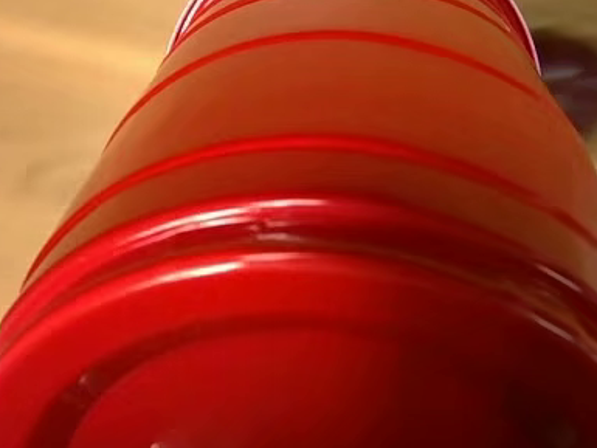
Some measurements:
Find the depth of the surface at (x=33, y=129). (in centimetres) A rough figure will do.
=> Around 31 centimetres.
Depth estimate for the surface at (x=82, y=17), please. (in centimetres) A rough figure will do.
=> It's about 29 centimetres away.
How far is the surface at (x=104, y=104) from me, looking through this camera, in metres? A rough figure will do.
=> 0.30 metres, roughly.
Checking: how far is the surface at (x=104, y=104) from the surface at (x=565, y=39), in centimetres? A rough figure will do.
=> roughly 22 centimetres
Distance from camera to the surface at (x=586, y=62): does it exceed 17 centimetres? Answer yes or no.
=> Yes.
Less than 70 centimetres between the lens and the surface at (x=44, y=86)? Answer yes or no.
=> Yes.
